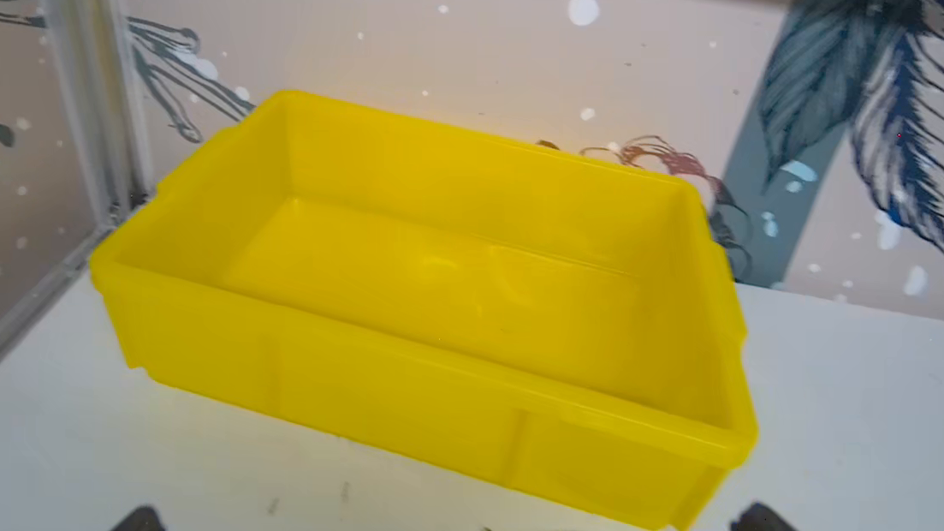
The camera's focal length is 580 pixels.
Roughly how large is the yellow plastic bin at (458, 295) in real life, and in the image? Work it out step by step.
Real size: about 35.9 cm
Edges: (151, 202), (744, 377)
Size in pixels = sqrt((744 - 151)^2 + (377 - 202)^2) = 618 px
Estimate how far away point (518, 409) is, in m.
0.29
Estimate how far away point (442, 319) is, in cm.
44.1
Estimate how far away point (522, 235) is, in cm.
50.2
